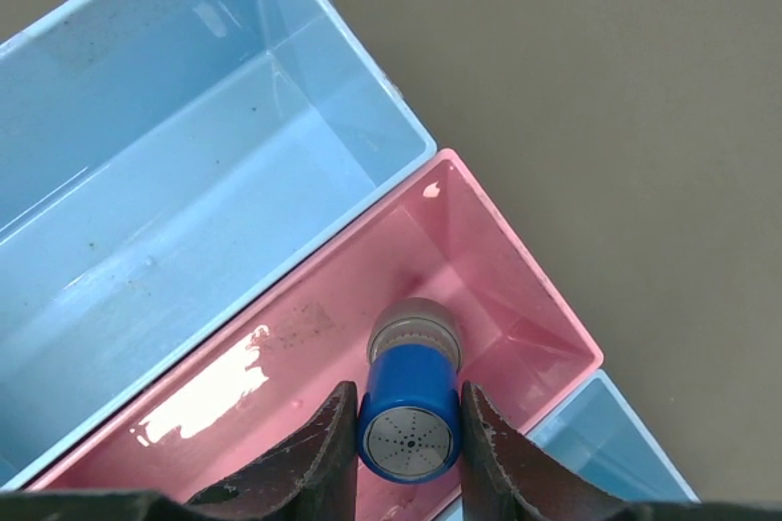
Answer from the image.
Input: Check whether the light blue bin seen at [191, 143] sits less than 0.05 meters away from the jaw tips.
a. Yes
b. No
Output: b
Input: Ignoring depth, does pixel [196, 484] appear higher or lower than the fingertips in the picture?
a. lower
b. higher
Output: a
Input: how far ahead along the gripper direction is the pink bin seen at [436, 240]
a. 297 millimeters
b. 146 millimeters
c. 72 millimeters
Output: c
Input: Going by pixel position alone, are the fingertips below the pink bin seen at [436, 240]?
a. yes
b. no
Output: a
